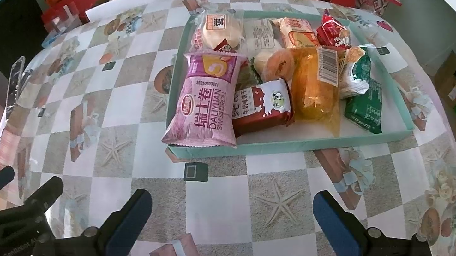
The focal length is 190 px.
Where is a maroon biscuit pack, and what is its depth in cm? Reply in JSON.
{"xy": [264, 107], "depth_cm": 17.5}
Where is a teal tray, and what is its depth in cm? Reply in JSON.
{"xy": [290, 147], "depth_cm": 18.4}
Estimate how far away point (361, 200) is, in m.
0.165
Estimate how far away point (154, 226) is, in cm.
16.7
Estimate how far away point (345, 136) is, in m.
0.196
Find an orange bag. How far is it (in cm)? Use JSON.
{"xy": [314, 82], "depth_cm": 17.4}
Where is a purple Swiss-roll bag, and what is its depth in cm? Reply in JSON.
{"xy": [207, 104], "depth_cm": 15.8}
